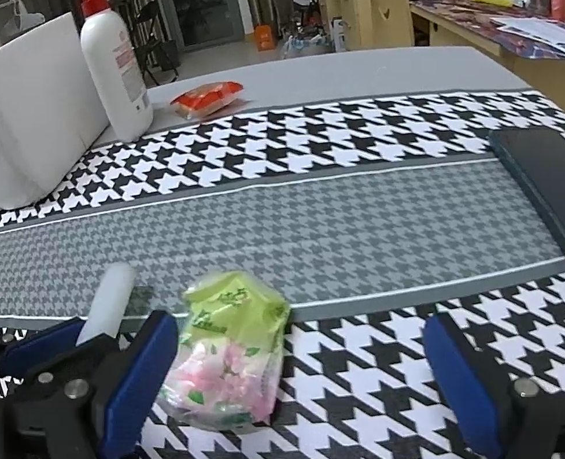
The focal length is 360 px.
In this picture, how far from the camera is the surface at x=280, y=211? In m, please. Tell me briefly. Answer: Measured from the camera, the surface at x=280, y=211 is 0.232m away.
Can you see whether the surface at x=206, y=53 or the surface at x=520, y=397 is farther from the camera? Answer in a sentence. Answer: Between the surface at x=206, y=53 and the surface at x=520, y=397, the object deeper in the scene is the surface at x=206, y=53.
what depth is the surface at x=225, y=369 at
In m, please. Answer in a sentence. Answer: Looking through the camera, the surface at x=225, y=369 is about 0.139m away.
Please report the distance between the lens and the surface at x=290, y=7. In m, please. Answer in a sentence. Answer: The z-distance from the camera to the surface at x=290, y=7 is 2.775m.
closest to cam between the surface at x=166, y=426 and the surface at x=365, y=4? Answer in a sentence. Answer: Between the surface at x=166, y=426 and the surface at x=365, y=4, the one that comes first in depth is the surface at x=166, y=426.
